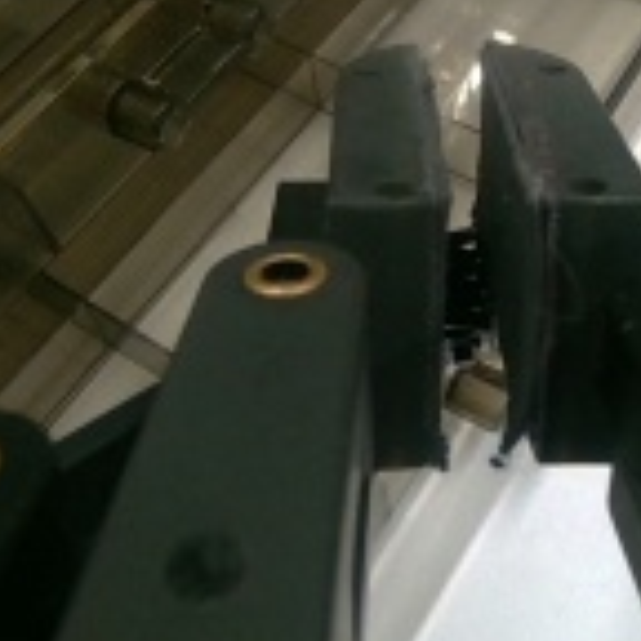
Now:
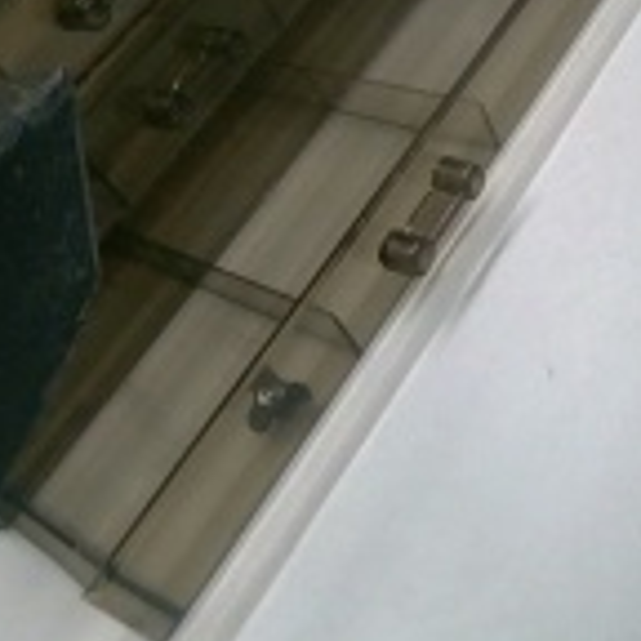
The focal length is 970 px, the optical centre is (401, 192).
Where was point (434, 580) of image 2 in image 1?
out of view
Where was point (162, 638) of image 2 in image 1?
out of view
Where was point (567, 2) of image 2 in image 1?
out of view
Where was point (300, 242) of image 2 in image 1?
hidden
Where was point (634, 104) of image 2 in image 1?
out of view
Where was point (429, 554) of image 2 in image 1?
out of view
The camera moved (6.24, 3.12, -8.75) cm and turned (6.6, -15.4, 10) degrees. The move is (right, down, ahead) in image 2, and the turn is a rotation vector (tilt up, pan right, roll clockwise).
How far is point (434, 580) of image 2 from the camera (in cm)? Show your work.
In image 1: out of view, so can't triangulate
Depth ≈ 19.6 cm
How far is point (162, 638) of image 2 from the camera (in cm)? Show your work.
In image 1: out of view, so can't triangulate
Depth ≈ 20.9 cm
